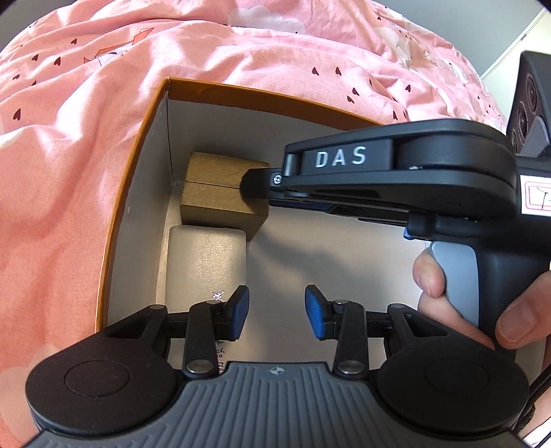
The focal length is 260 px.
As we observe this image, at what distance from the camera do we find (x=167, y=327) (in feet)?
0.280

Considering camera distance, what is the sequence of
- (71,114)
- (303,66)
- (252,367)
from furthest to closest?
(303,66) > (71,114) > (252,367)

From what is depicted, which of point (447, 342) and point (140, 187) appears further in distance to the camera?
point (140, 187)

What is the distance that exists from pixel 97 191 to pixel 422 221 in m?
0.216

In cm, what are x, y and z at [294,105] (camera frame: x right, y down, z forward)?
(1.0, -7.5, 14.1)

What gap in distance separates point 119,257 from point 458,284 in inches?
5.84

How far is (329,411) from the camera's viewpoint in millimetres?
43

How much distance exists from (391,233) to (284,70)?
0.738ft

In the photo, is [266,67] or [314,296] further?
[266,67]

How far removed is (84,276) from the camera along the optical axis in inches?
5.56

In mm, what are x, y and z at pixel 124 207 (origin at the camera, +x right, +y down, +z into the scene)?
(-62, -9, 93)

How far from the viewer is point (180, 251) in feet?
0.564

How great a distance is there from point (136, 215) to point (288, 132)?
0.108 meters

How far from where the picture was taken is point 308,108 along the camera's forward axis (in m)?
0.143

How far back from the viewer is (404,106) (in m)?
0.348

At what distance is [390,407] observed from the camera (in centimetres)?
4.3

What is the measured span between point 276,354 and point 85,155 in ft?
0.756

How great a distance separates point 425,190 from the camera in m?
0.061

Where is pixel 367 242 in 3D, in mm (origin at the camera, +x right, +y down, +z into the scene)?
(96, 12, 261)

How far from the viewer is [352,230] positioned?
0.259 metres

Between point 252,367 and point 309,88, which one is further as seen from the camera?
point 309,88

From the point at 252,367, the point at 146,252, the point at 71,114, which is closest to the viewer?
the point at 252,367

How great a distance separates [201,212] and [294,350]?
0.133 m
